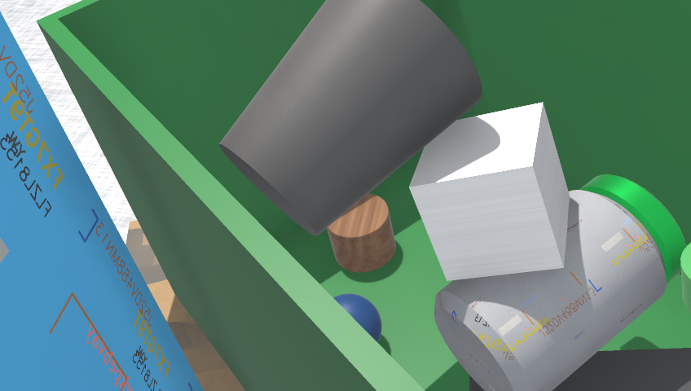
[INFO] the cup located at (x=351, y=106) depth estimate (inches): 12
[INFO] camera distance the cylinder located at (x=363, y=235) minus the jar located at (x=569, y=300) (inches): 6
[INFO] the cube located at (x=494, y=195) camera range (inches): 13
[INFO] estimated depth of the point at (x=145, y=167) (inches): 13
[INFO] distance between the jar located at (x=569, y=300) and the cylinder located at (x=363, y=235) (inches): 7
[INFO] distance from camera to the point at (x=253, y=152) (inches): 12
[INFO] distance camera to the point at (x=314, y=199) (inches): 13
